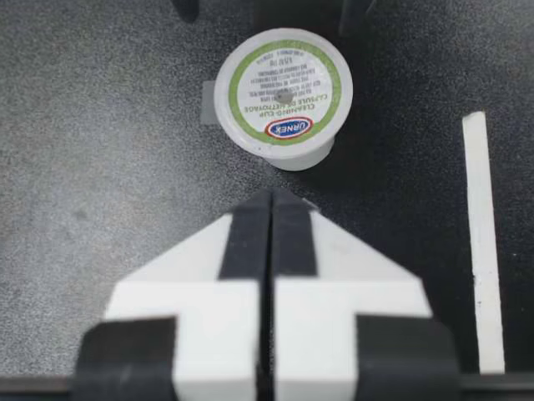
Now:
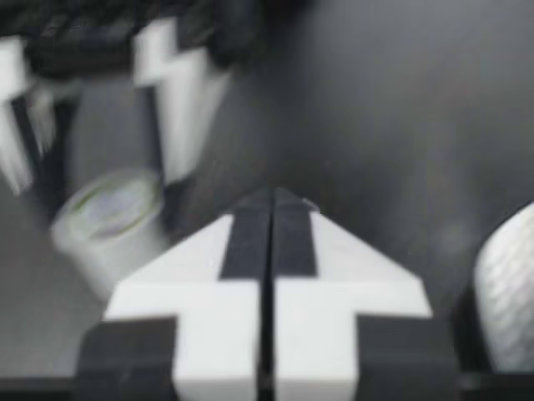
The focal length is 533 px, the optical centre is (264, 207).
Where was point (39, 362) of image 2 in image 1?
[76, 194]
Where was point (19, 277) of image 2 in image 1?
[41, 62]
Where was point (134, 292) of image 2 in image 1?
on the gripper
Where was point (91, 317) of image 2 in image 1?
[150, 139]
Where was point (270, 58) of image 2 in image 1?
out of view
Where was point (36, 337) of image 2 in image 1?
[70, 157]
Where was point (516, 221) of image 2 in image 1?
out of view
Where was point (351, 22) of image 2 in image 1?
out of view
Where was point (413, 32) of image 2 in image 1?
out of view
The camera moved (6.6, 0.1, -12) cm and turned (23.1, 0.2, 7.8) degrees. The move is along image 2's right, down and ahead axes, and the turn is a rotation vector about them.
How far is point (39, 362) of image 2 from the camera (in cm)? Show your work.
Match in image 1: (76, 194)
Lens distortion: small
Corrected for the turn = (76, 194) rotated by (-23.1, -0.2, -7.8) degrees = (73, 448)
Shift in y = 448 - 362 = 86 px
Pixels from centre = 448 - 207 = 241 px
Depth = (focal length * move down - pixels from centre * move ahead) / shift = (533 * 0.1 - 241 * (-12)) / 86 = (53.3 - (-2892)) / 86 = 2945.3 / 86 = 34.2 cm
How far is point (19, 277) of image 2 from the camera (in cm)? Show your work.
Match in image 1: (41, 62)
Lens distortion: small
Corrected for the turn = (41, 62) rotated by (-23.1, -0.2, -7.8) degrees = (39, 311)
Shift in y = 311 - 277 = 34 px
Pixels from centre = 311 - 207 = 104 px
Depth = (focal length * move down - pixels from centre * move ahead) / shift = (533 * 0.1 - 104 * (-12)) / 34 = (53.3 - (-1248)) / 34 = 1301.3 / 34 = 38.3 cm
